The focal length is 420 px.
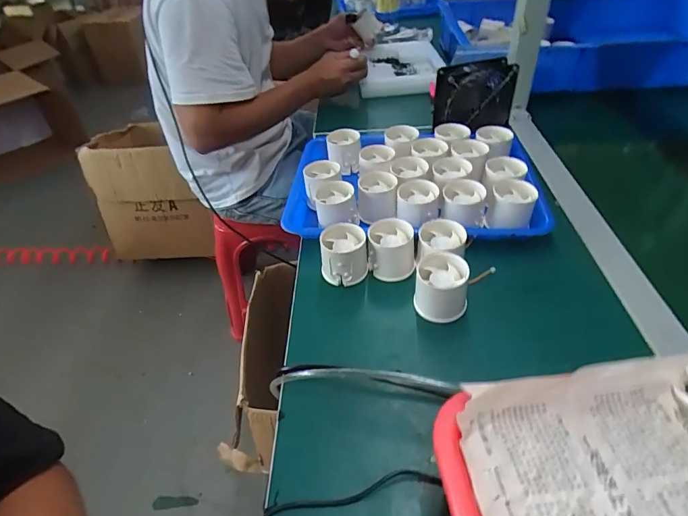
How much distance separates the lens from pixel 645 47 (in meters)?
0.775

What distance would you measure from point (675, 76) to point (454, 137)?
22.90 inches

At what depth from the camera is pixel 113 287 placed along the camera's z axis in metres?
1.697

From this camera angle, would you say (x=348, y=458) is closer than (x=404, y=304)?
Yes

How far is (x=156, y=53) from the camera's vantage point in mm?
789

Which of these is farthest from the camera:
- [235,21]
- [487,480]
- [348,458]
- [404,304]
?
[235,21]

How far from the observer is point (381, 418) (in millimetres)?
377

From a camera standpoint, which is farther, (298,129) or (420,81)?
(298,129)

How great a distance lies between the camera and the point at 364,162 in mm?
588

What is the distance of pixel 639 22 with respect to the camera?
1.082 meters

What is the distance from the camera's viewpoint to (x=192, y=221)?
4.751 feet

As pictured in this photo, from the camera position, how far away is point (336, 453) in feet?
1.180

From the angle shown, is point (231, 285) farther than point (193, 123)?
Yes

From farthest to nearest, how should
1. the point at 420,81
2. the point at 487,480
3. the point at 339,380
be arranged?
the point at 420,81, the point at 339,380, the point at 487,480

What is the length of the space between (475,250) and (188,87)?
1.915ft

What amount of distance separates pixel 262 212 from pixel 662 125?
0.876 metres

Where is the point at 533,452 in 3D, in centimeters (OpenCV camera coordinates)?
(11.5, 11.8, 25.6)

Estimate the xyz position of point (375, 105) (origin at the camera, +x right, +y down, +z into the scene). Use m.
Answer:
(0.067, -0.323, 0.887)

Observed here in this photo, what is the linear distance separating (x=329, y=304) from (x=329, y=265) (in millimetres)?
49

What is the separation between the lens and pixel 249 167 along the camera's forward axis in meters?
0.951

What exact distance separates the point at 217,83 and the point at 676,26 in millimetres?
1185

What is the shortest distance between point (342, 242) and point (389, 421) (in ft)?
0.673

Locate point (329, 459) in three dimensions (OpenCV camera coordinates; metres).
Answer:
(-0.012, 0.170, 0.355)
